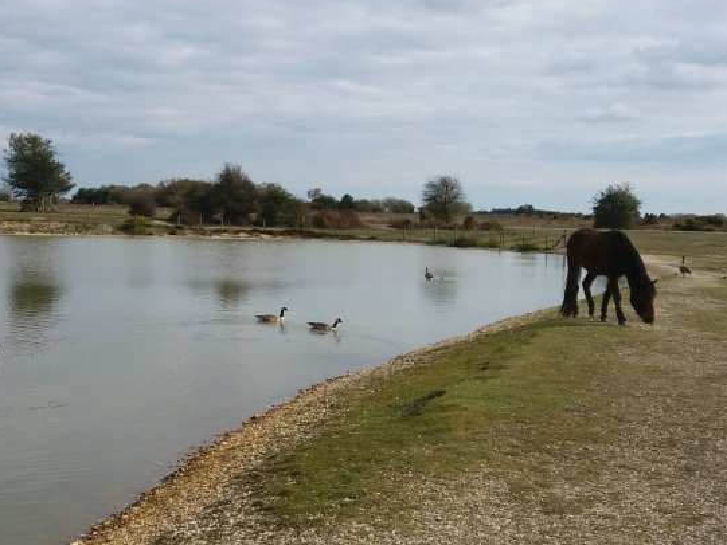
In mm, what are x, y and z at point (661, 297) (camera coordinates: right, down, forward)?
(10693, 898, 29162)

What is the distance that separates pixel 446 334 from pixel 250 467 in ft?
54.8

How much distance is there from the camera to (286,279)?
44.2 metres

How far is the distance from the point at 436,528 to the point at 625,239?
47.6ft

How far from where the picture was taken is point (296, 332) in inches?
1016

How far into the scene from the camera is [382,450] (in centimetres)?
996

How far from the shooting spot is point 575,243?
21503 millimetres

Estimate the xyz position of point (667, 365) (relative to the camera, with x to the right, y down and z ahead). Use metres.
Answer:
(5.79, 1.79, 15.52)

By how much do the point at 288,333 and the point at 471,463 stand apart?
16659 mm

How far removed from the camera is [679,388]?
44.4 ft

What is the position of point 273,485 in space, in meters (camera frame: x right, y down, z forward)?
(-1.08, 2.52, 9.17)

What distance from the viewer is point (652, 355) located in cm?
1659

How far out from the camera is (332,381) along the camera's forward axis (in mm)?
17960

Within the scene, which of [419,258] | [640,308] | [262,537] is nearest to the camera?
[262,537]

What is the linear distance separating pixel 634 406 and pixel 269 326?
16196 millimetres

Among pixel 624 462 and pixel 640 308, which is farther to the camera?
pixel 640 308

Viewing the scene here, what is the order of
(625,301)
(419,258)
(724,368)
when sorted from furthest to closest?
(419,258), (625,301), (724,368)

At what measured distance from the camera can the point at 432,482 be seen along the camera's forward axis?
28.3 ft

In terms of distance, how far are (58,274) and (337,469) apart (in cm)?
3658

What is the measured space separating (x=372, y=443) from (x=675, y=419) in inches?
176

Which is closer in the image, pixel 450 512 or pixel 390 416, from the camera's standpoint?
pixel 450 512

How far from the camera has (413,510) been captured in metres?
7.84
